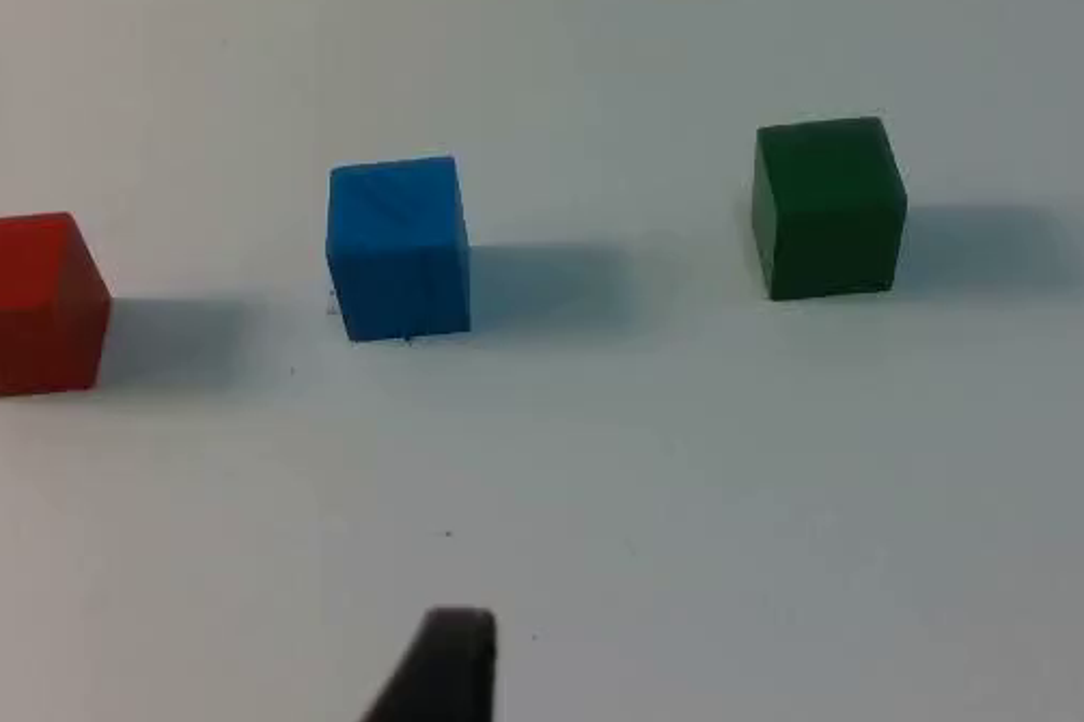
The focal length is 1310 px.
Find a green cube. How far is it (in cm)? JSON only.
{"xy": [830, 205], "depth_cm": 48.3}
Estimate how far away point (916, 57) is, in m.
0.612
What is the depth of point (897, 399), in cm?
48.3
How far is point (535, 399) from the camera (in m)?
0.495
